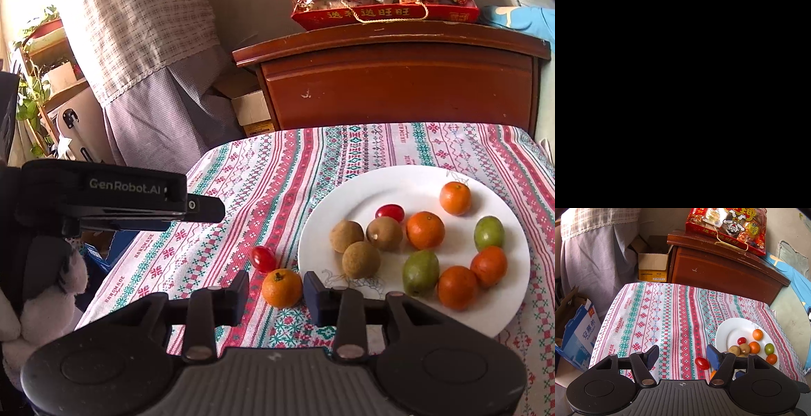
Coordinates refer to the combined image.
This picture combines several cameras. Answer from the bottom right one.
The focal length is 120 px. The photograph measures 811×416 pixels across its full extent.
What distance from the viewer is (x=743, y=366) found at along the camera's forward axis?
0.277ft

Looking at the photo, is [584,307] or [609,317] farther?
[584,307]

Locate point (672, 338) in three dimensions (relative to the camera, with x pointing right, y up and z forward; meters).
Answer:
(-0.022, -0.041, 0.240)

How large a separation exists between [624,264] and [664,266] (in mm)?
163

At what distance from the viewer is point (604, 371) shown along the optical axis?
6.1 centimetres

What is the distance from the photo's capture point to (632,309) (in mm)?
274

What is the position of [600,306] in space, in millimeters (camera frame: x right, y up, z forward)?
(-372, 53, 438)

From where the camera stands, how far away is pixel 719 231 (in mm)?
399

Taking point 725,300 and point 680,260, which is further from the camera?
point 725,300

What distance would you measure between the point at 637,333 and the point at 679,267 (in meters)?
0.23

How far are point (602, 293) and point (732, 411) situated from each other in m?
0.54

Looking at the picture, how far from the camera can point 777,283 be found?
351mm

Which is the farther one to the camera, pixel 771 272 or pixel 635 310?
pixel 771 272

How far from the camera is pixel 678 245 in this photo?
278mm

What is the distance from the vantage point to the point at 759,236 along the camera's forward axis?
1.203 feet

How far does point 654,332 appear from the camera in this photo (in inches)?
9.67

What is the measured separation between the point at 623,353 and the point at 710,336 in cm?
19.0
